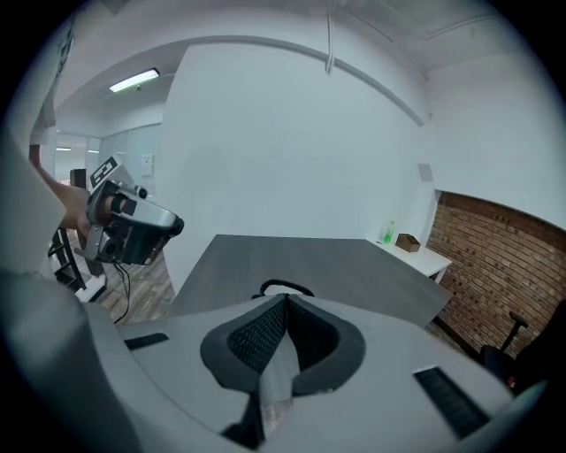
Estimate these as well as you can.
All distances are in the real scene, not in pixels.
Q: how far the spot at pixel (334, 126) from the spot at pixel (295, 227)
No need to be exact. Tell me briefly.
A: Around 30 inches.
Q: closest to cam between the spot at pixel (295, 227) and the spot at pixel (205, 172)? Tell me briefly.
A: That would be the spot at pixel (205, 172).
Q: depth of the spot at pixel (370, 304)
No need to be exact. Tell me briefly.
A: Roughly 16 inches from the viewpoint.
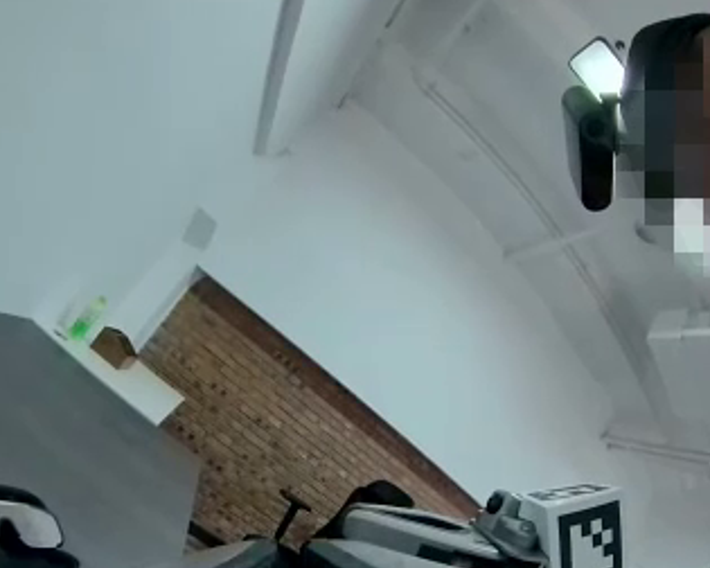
Q: how far the spot at pixel (436, 246) from the spot at pixel (149, 98)
No need to be exact. Tell me briefly.
A: Around 80 inches.
Q: closest to cam between the spot at pixel (208, 370) and the spot at pixel (436, 246)? Tell me briefly.
A: That would be the spot at pixel (208, 370).
Q: depth of the spot at pixel (490, 327)
No need to be exact. Tell me briefly.
A: Roughly 103 inches from the viewpoint.
